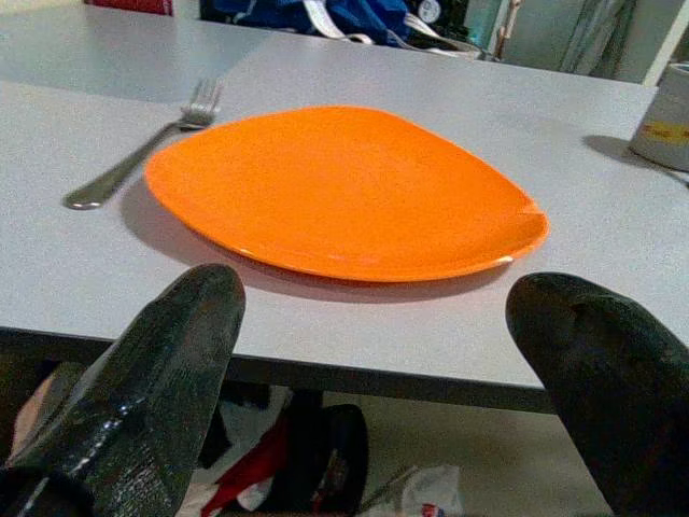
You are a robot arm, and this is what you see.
does the point at (290, 275) sit closer to the lens than the plate near (345, 189) does
Yes.

What distance is the point at (92, 235) from the camera at in m?
0.214 m.

How much distance lies between the point at (290, 275) and the plate near (345, 189), point to point in m?
0.096 m.

